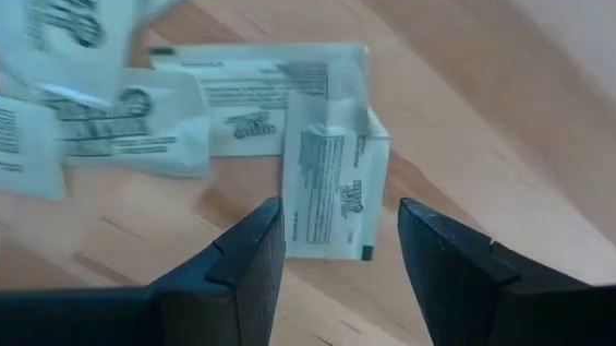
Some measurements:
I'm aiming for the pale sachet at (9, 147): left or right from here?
Should be left.

